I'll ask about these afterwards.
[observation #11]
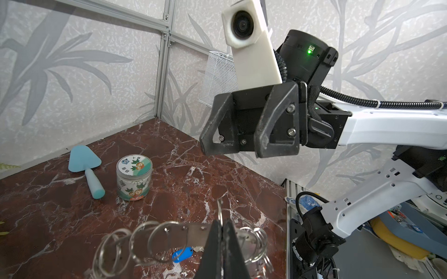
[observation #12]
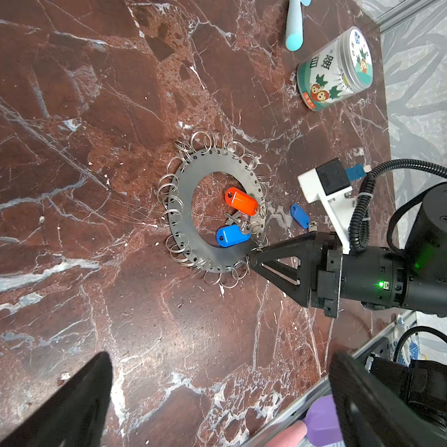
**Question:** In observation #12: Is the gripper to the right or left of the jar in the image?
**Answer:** left

